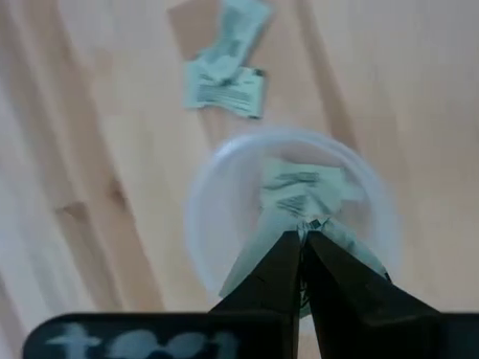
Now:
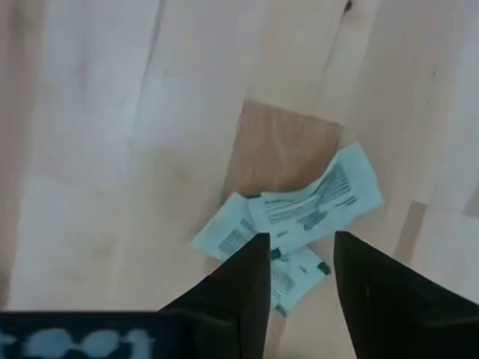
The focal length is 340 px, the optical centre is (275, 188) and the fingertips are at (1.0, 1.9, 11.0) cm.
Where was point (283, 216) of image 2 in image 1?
[216, 54]
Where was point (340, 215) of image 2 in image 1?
[246, 33]
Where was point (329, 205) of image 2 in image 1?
[237, 32]
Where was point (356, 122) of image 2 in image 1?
out of view
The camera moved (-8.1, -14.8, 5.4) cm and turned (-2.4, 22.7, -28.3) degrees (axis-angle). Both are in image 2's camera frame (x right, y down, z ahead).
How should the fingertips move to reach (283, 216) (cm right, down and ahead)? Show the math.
Same point in image 1: (216, 54)
Lens distortion: small
Without the rotation = (216, 54) rotated by (2.4, -22.7, 28.3) degrees = (153, -28)
Parallax in y = -28 - 216 = -244 px
Pixels from centre = -28 - 188 = -216 px
Depth = (focal length * move down - pixels from centre * move ahead) / parallax = (340 * (-14.8) - (-216) * 5.4) / (-244) = (-5032 - (-1166.4)) / (-244) = -3865.6 / (-244) = 15.8 cm
Right of the camera = (x - centre x) * depth / focal length = (283 - 275) * 15.8 / 340 = 0.4 cm
Down from the camera = (y - centre y) * depth / focal length = (216 - 188) * 15.8 / 340 = 1.3 cm
From the fingertips = (right, down, depth) - fingertips = (0.4, 1.3, 15.8) - (1.0, 1.9, 11.0) = (-0.6, -0.6, 4.8) cm
Would the fingertips close on that exact spot? no
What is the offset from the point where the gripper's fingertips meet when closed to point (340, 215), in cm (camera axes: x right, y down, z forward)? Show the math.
Same point in image 1: (246, 33)
Lens distortion: small
Without the rotation = (246, 33) rotated by (2.4, -22.7, 28.3) degrees = (195, -25)
Parallax in y = -25 - 215 = -240 px
Pixels from centre = -25 - 188 = -213 px
Depth = (focal length * move down - pixels from centre * move ahead) / parallax = (340 * (-14.8) - (-213) * 5.4) / (-240) = (-5032 - (-1150.2)) / (-240) = -3881.8 / (-240) = 16.2 cm
Right of the camera = (x - centre x) * depth / focal length = (340 - 275) * 16.2 / 340 = 3.1 cm
Down from the camera = (y - centre y) * depth / focal length = (215 - 188) * 16.2 / 340 = 1.3 cm
From the fingertips = (right, down, depth) - fingertips = (3.1, 1.3, 16.2) - (1.0, 1.9, 11.0) = (2.1, -0.6, 5.2) cm
Would the fingertips close on that exact spot? no
